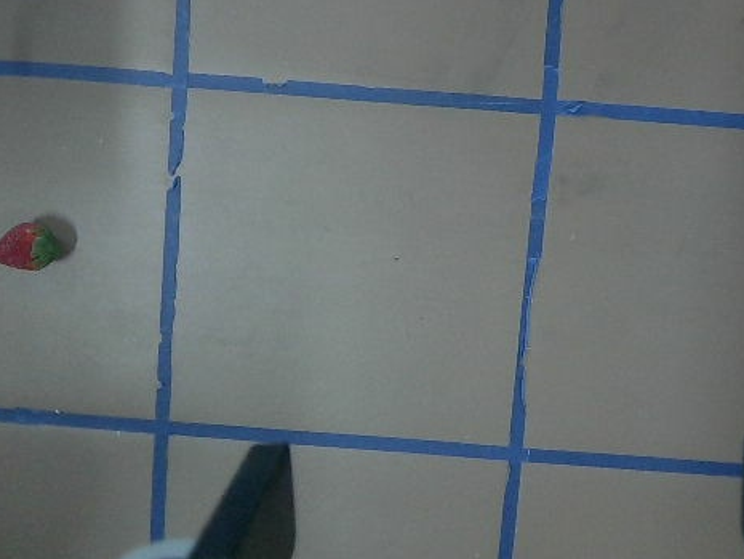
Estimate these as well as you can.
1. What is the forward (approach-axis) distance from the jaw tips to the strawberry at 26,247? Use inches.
The strawberry at 26,247: 12.0 inches.
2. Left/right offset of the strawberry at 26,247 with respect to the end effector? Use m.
About 0.287 metres left, I think.
